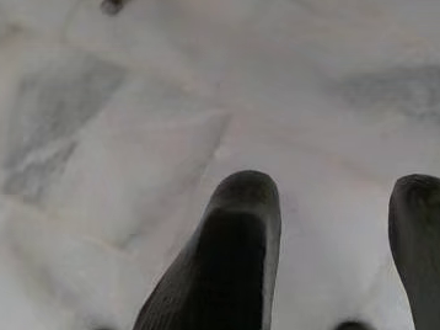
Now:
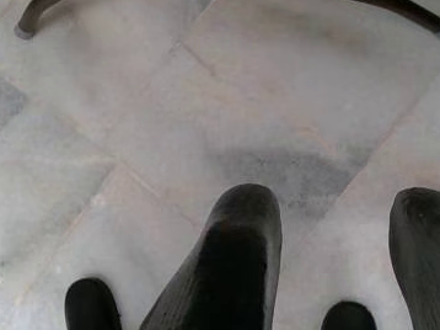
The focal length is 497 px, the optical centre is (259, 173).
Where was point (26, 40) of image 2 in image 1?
[112, 15]
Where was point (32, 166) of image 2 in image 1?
[145, 134]
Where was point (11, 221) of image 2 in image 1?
[135, 190]
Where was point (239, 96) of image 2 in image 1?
[343, 25]
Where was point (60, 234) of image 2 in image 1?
[190, 193]
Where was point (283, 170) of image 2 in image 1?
[405, 86]
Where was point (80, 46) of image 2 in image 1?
[169, 10]
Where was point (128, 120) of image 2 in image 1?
[235, 69]
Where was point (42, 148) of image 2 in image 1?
[152, 114]
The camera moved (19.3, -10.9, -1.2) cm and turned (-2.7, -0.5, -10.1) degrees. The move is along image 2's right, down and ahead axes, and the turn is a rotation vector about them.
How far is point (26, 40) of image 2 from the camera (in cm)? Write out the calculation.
Match in image 1: (112, 15)
Lens distortion: small
Corrected for the turn = (112, 15) rotated by (2.7, 0.5, 10.1) degrees = (147, -34)
Parallax in x = 147 - 26 = 121 px
Pixels from centre = 147 - 259 = -112 px
Depth = (focal length * move right - pixels from centre * move ahead) / parallax = (497 * 19.3 - (-112) * (-1.2)) / 121 = (9592.1 - 134.4) / 121 = 9457.7 / 121 = 78.2 cm
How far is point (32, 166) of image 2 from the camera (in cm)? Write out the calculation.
Match in image 1: (145, 134)
Lens distortion: small
Corrected for the turn = (145, 134) rotated by (2.7, 0.5, 10.1) degrees = (160, 91)
Parallax in x = 160 - 32 = 128 px
Pixels from centre = 160 - 259 = -99 px
Depth = (focal length * move right - pixels from centre * move ahead) / parallax = (497 * 19.3 - (-99) * (-1.2)) / 128 = (9592.1 - 118.8) / 128 = 9473.3 / 128 = 74.0 cm
